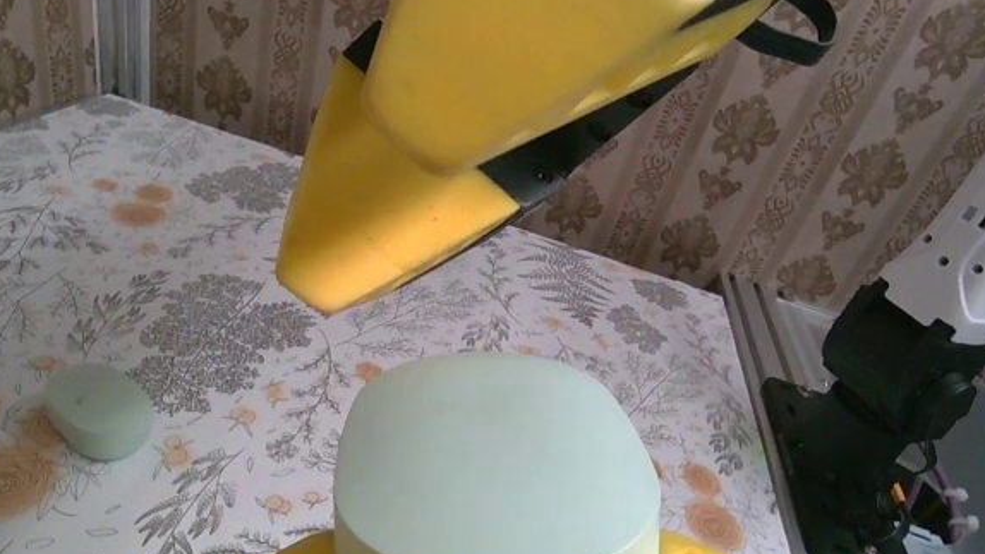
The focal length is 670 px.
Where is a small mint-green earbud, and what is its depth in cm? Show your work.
Location: (98, 412)
Opposite edges: (61, 372), (138, 450)
Span in pixels = sqrt((138 - 61)^2 + (450 - 372)^2) = 110 px
Physical span ≈ 5.9 cm
Depth = focal length * physical span / span in pixels = 670 * 5.9 / 110 = 35.9 cm
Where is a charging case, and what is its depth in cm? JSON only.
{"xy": [493, 517], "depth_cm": 6.8}
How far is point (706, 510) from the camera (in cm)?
44.0
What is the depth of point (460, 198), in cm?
16.4
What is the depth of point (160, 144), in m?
0.657
